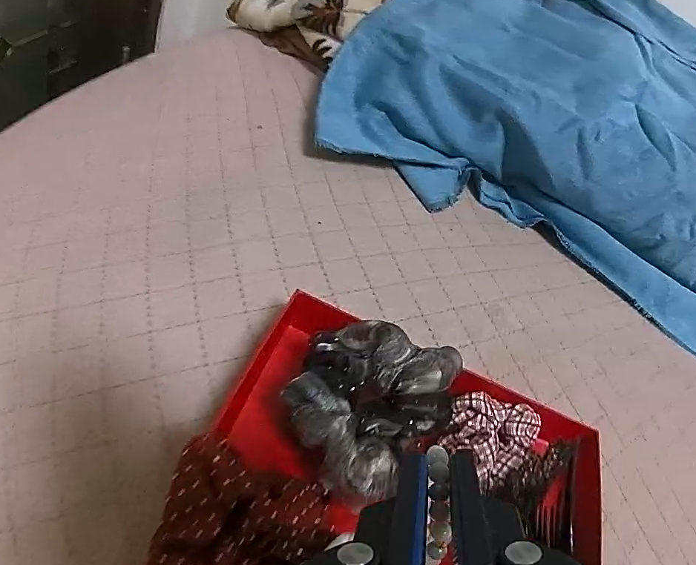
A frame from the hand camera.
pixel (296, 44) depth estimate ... 59.9cm
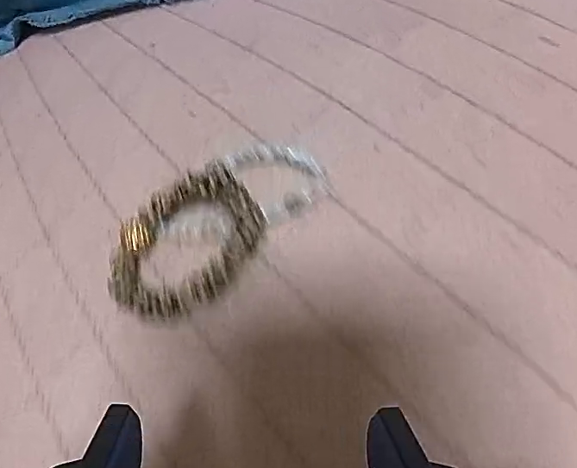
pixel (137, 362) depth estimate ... 17.9cm
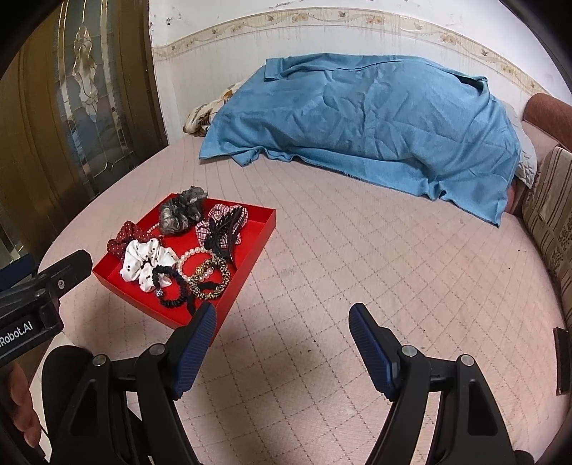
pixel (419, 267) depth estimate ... 30.7cm
